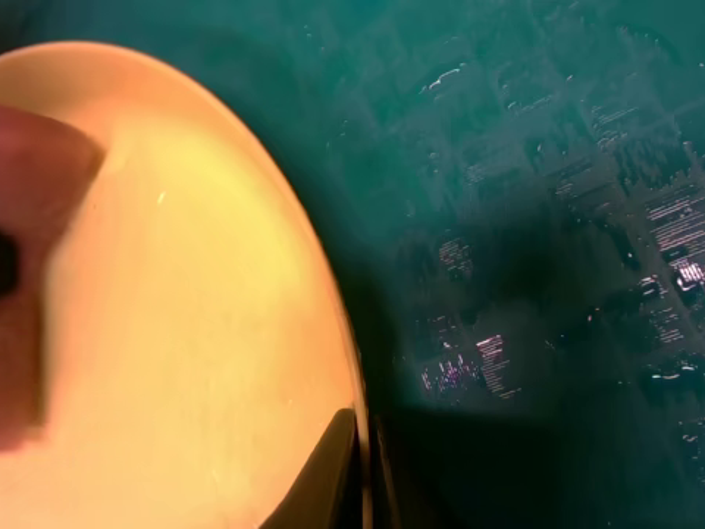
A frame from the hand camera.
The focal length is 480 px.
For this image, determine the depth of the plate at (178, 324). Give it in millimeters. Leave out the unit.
116

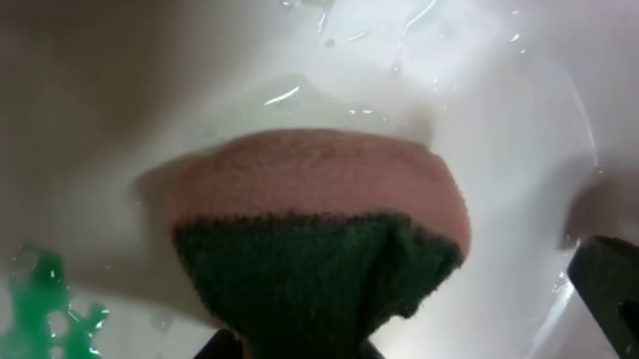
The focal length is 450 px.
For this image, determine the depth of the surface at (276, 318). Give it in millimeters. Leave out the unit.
70

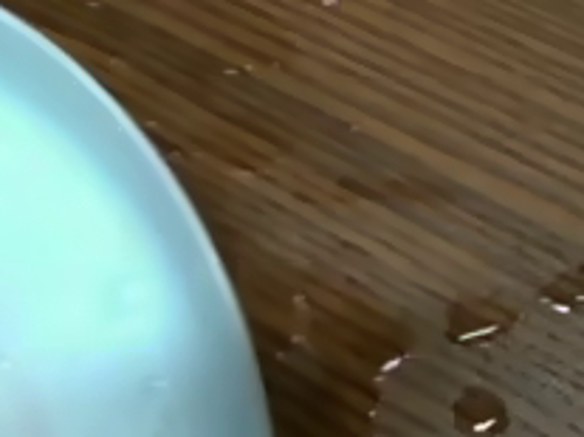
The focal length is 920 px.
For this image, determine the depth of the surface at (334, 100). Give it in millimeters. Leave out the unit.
175

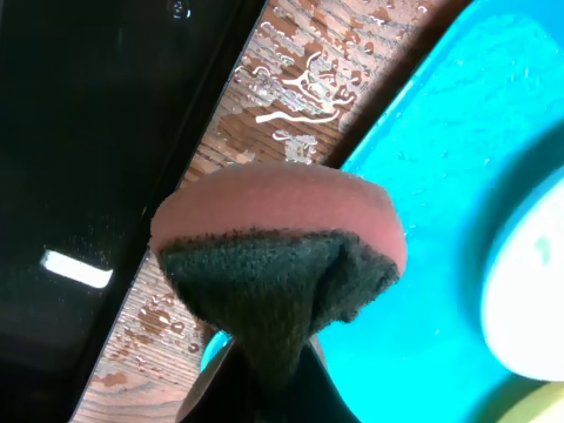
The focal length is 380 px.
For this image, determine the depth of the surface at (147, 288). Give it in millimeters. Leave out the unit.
220

